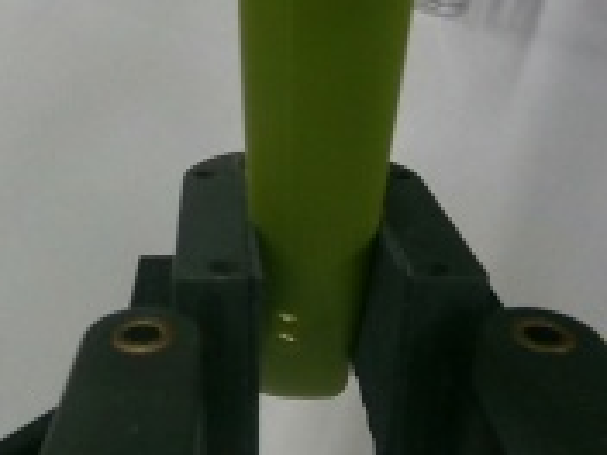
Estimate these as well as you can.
### how far away is the spot @ 329,46 from the camera in this shot
A rough figure will do.
7 centimetres

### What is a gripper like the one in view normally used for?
Grabbing and holding objects

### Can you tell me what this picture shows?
A dark two-fingered gripper is closed around a long yellow-green object above a plain, pale surface.

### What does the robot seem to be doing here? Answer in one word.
Grasping

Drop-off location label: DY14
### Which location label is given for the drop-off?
DY14

